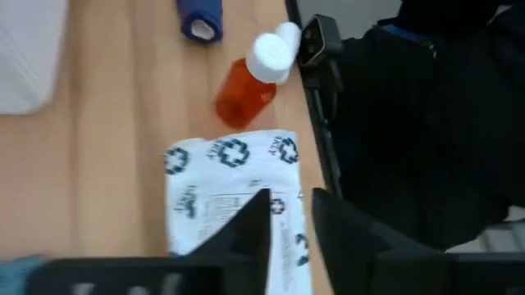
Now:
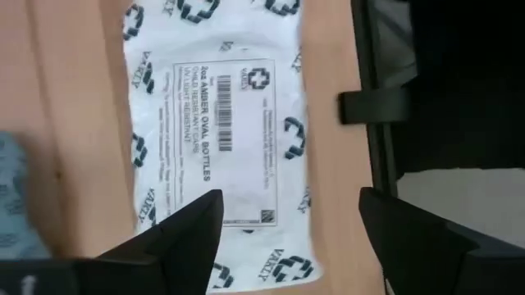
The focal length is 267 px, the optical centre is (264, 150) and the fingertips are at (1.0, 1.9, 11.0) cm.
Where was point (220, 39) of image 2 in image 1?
[250, 178]
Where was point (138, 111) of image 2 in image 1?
[179, 233]
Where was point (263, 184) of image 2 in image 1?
[283, 288]
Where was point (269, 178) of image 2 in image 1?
[287, 283]
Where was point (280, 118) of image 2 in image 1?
[293, 235]
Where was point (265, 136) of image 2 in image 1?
[282, 249]
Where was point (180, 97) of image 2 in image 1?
[217, 221]
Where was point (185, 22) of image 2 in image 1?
[224, 166]
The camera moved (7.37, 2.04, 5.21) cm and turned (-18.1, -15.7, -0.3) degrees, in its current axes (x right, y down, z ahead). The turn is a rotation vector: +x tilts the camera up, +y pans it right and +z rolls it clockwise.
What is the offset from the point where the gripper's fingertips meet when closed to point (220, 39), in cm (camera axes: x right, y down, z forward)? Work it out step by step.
Same point in image 1: (250, 178)
Lens distortion: small
Corrected for the turn = (250, 178) rotated by (18.1, 15.7, 0.3) degrees = (325, 92)
Disparity in x = 325 − 220 = 105 px
Pixels from centre = 325 − 264 = 61 px
Depth = (focal length × move right − pixels from centre × move ahead) / disparity = (267 × 7.37 − 61 × 5.21) / 105 = (1967.79 − 317.81) / 105 = 1649.98 / 105 = 15.7 cm
Right of the camera = (x − centre x) × depth / focal length = (220 − 264) × 15.7 / 267 = -2.6 cm
Down from the camera = (y − centre y) × depth / focal length = (39 − 150) × 15.7 / 267 = -6.5 cm
From the fingertips = (right, down, depth) − fingertips = (-2.6, -6.5, 15.7) − (1.0, 1.9, 11.0) = (-3.6, -8.4, 4.7) cm
Is that point where the fingertips would close? no
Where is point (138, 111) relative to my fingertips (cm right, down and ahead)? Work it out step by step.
Same point in image 1: (179, 233)
Lens distortion: small
Corrected for the turn = (179, 233) rotated by (18.1, 15.7, 0.3) degrees = (257, 144)
Disparity in x = 257 − 138 = 119 px
Pixels from centre = 257 − 264 = -7 px
Depth = (focal length × move right − pixels from centre × move ahead) / disparity = (267 × 7.37 − (-7) × 5.21) / 119 = (1967.79 − (-36.47)) / 119 = 2004.26 / 119 = 16.8 cm
Right of the camera = (x − centre x) × depth / focal length = (138 − 264) × 16.8 / 267 = -7.9 cm
Down from the camera = (y − centre y) × depth / focal length = (111 − 150) × 16.8 / 267 = -2.5 cm
From the fingertips = (right, down, depth) − fingertips = (-7.9, -2.5, 16.8) − (1.0, 1.9, 11.0) = (-8.9, -4.4, 5.8) cm
Is that point where the fingertips would close? no
